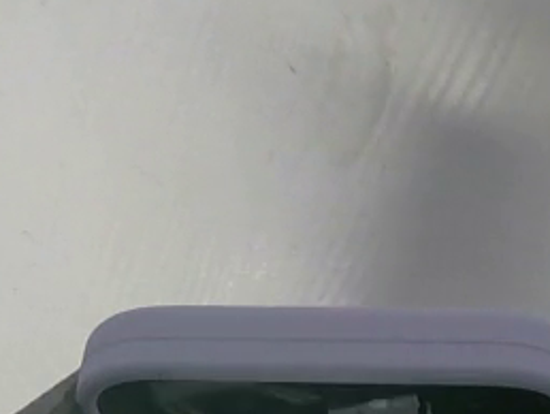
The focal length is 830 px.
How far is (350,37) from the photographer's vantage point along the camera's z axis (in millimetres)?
249

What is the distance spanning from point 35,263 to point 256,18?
11.5 cm

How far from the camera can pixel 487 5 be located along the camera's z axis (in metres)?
0.236

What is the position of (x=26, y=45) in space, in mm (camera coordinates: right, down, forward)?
(-80, -51, 282)

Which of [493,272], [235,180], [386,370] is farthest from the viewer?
[235,180]

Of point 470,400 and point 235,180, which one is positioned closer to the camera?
point 470,400

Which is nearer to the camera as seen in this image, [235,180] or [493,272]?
[493,272]

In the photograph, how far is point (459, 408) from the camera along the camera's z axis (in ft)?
0.370

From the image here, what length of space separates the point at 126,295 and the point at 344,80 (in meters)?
0.104

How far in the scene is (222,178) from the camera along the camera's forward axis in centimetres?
26.8

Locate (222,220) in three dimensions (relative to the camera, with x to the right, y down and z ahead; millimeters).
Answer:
(-16, 5, 270)

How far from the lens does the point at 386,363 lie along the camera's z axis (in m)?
0.108

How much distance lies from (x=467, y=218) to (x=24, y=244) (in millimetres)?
152

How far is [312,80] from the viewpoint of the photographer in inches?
10.02

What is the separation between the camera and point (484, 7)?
0.775 ft

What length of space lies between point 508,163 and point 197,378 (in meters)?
0.154

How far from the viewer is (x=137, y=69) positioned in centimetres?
27.1

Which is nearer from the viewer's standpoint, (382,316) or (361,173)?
(382,316)

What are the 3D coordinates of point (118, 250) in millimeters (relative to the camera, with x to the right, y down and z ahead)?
(-52, 15, 284)

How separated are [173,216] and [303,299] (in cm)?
5.0

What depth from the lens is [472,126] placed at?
242 mm

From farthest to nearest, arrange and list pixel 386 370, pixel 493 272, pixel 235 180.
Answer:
pixel 235 180
pixel 493 272
pixel 386 370

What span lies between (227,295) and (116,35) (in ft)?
0.293
